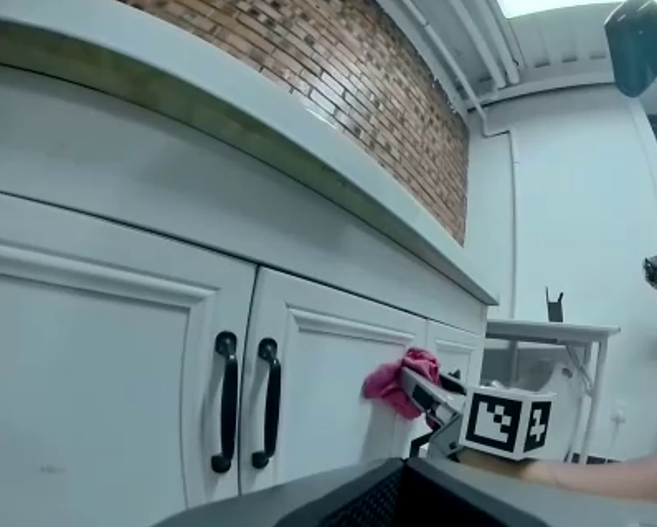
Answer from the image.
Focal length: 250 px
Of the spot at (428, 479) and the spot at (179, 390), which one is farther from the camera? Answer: the spot at (179, 390)
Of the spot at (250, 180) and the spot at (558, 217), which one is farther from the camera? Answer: the spot at (558, 217)
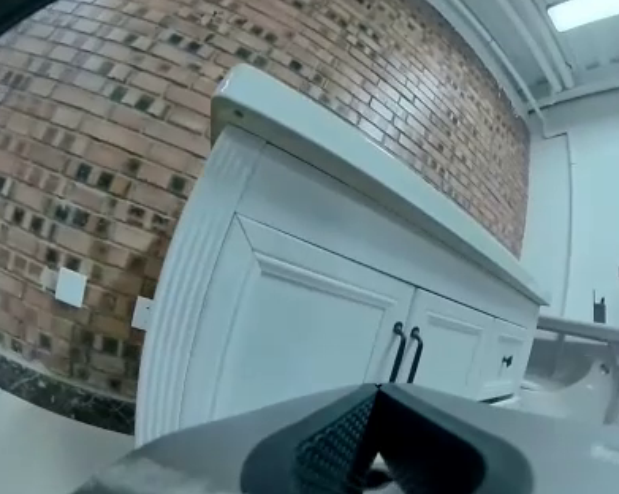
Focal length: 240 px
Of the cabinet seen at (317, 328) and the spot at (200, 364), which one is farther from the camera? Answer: the cabinet seen at (317, 328)
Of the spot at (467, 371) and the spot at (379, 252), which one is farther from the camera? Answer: the spot at (467, 371)
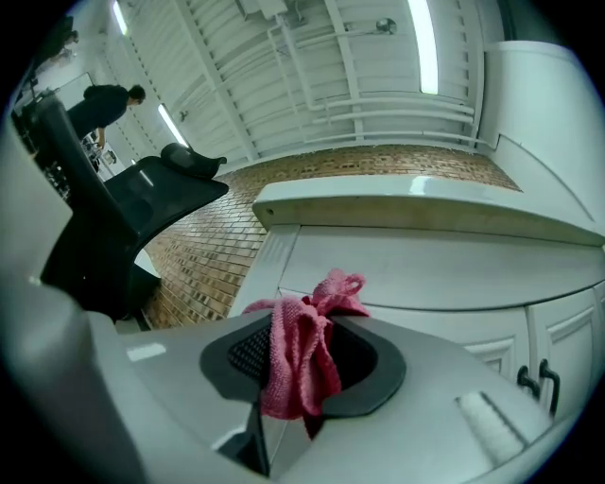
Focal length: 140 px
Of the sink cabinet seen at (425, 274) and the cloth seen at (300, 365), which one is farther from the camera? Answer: the sink cabinet
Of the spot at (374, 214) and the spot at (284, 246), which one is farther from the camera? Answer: the spot at (284, 246)
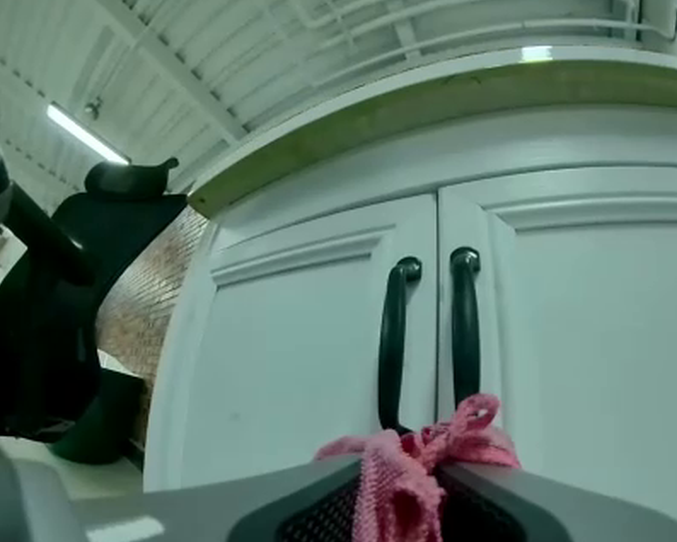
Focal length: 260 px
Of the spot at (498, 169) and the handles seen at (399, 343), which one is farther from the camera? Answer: the spot at (498, 169)
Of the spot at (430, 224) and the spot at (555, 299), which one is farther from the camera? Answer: the spot at (430, 224)
